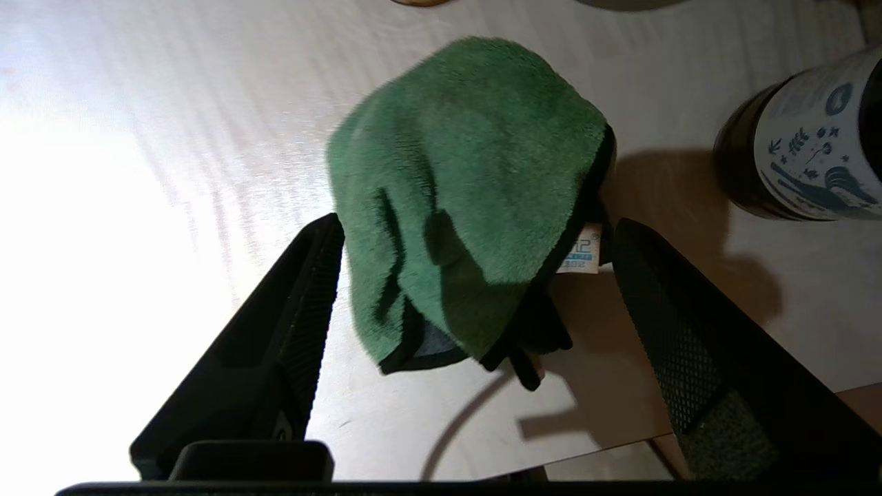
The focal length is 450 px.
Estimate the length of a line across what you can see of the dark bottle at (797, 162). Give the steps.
True size ≈ 6.1 cm
Edges: (797, 73), (797, 221)
Apparent size = 221 - 73 = 148 px
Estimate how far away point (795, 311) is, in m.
0.23
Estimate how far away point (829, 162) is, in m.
0.15
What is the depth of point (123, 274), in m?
0.27
